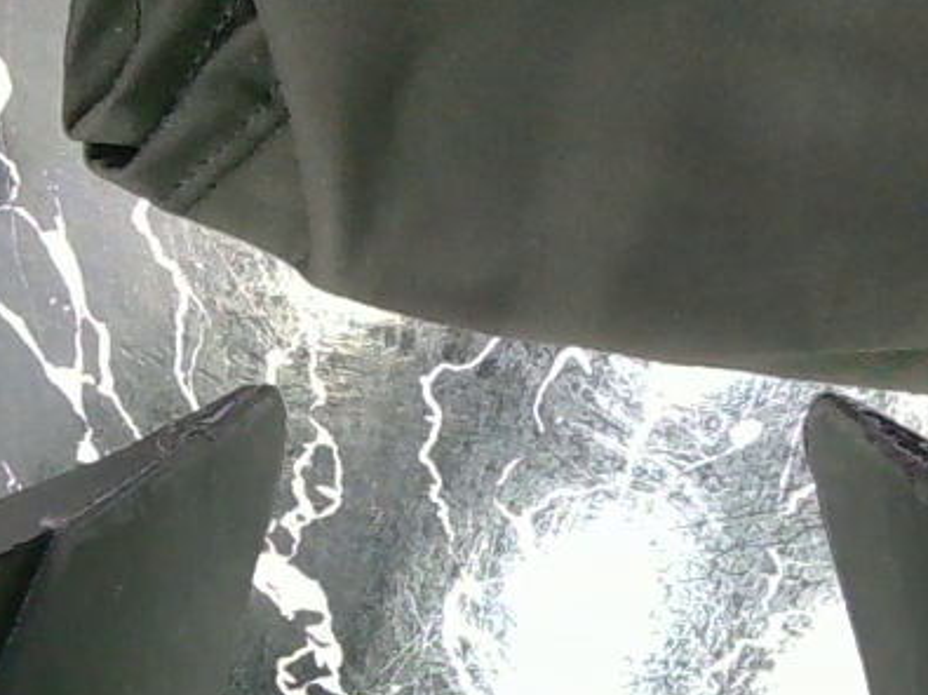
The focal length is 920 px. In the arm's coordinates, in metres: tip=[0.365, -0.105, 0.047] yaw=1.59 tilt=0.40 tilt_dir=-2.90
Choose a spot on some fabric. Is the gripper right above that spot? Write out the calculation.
Fabric: pixel (828, 55)
Going straight down, the gripper lands at: (566, 313)
Offset right in the image: about 0.043 m
Offset up in the image: about 0.053 m
Image right, in the arm's axes = (cos(yaw), sin(yaw)) = (cos(1.59), sin(1.59)) = (-0.019, 1.000)
Image up, in the arm's axes = (-sin(yaw), cos(yaw)) = (-1.000, -0.019)
Move = offset right * image right + offset up * image up = 0.043 * (-0.019, 1.000) + 0.053 * (-1.000, -0.019) = (-0.054, 0.042) m
New position = tip + move = (0.365, -0.105) + (-0.054, 0.042) = (0.311, -0.063) m
Distance to move = sqrt((-0.054)^2 + 0.042^2) = 0.068 m
Lined up (within 0.02 m)? 0.068 >= 0.02, so no
